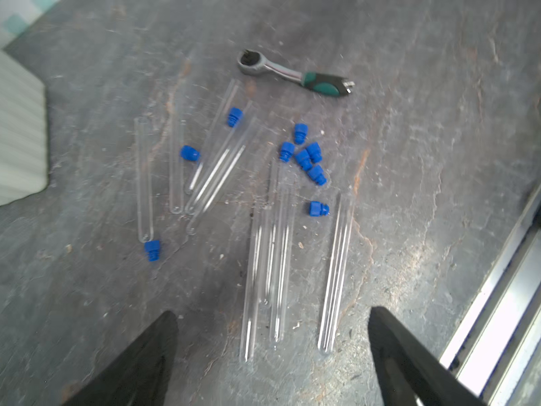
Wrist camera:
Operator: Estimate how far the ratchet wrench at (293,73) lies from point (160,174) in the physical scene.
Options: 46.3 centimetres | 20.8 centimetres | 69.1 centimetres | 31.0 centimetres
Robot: 20.8 centimetres
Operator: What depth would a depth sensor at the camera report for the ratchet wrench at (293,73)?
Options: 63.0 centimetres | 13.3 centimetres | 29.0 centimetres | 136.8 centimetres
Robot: 29.0 centimetres
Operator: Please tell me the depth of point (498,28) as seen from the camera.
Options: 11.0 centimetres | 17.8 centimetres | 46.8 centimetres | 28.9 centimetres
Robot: 28.9 centimetres
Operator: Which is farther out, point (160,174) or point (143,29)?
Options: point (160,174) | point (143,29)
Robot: point (143,29)
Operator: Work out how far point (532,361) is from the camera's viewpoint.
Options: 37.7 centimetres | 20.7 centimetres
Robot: 20.7 centimetres
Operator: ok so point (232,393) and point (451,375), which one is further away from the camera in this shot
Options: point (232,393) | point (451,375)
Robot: point (232,393)
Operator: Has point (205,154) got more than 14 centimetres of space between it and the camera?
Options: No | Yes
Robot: Yes
